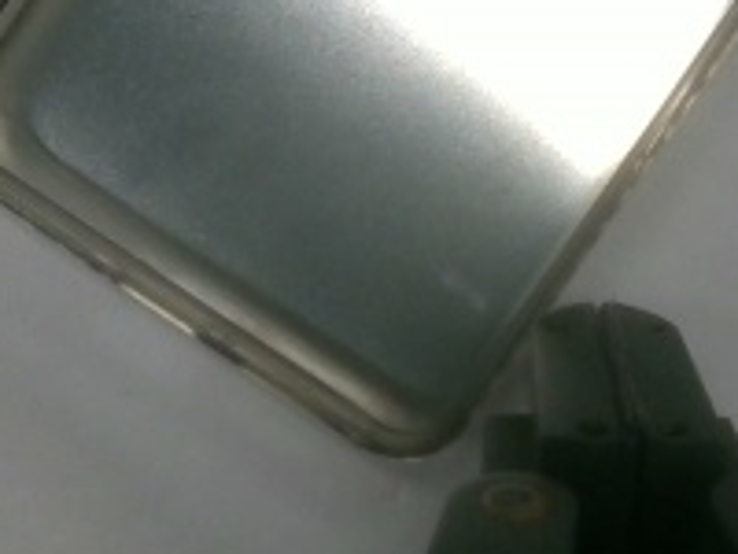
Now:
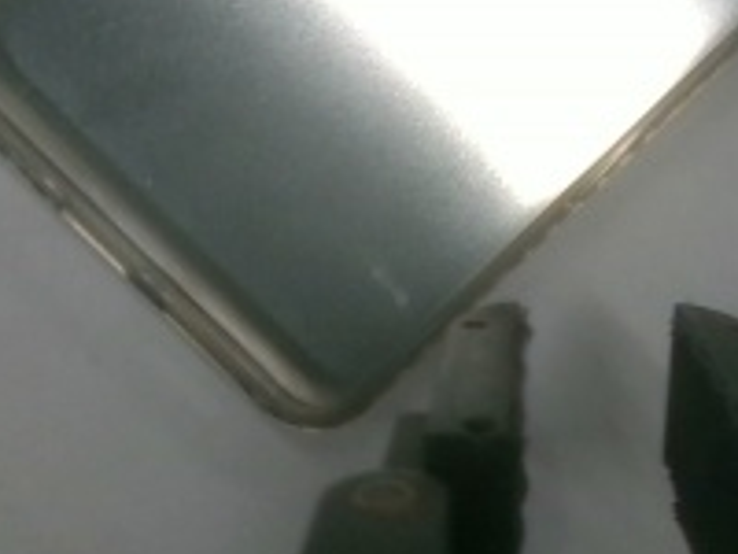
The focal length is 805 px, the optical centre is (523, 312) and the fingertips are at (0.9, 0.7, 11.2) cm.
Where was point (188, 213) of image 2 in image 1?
[245, 260]
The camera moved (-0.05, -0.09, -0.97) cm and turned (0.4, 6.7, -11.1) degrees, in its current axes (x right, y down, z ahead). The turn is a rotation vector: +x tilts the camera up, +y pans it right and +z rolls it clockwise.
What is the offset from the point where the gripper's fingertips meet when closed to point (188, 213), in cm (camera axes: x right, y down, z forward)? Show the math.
Same point in image 1: (245, 260)
Lens distortion: small
Without the rotation = (245, 260) rotated by (-0.4, -6.7, 11.1) degrees = (151, 199)
Disparity in x = 151 − 188 = -37 px
Pixels from centre = 151 − 523 = -372 px
Depth = (focal length × move right − pixels from centre × move ahead) ÷ disparity = (805 × (-0.05) − (-372) × (-0.97)) ÷ (-37) = (-40.25 − 360.84) ÷ (-37) = -401.09 ÷ (-37) = 10.8 cm
Right of the camera = (x − centre x) × depth ÷ focal length = (188 − 523) × 10.8 ÷ 805 = -4.5 cm
Down from the camera = (y − centre y) × depth ÷ focal length = (213 − 312) × 10.8 ÷ 805 = -1.3 cm
From the fingertips = (right, down, depth) − fingertips = (-4.5, -1.3, 10.8) − (0.9, 0.7, 11.2) = (-5.4, -2.0, -0.4) cm
Is that point where the fingertips would close? no
